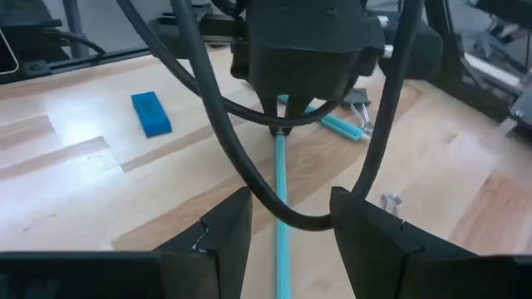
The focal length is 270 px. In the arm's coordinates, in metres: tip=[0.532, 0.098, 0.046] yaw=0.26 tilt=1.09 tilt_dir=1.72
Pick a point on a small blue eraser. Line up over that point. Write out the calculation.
Small blue eraser: pixel (154, 120)
Going straight down, the gripper lands at: (265, 250)
Gap right in the image ≈ -0.081 m
Gap up in the image ≈ 0.080 m
Image right, in the arm's axes = (cos(yaw), sin(yaw)) = (cos(0.26), sin(0.26)) = (0.966, 0.257)
Image up, in the arm's axes = (-sin(yaw), cos(yaw)) = (-0.257, 0.966)
Move = gap right × image right + gap up × image up = -0.081 × (0.966, 0.257) + 0.080 × (-0.257, 0.966) = (-0.099, 0.056) m
Target = tip + move = (0.532, 0.098) + (-0.099, 0.056) = (0.433, 0.154) m
Distance to move = √((-0.099)² + 0.056²) = 0.114 m
Lined up to begin with (within 0.02 m)? 0.114 ≥ 0.02, so no
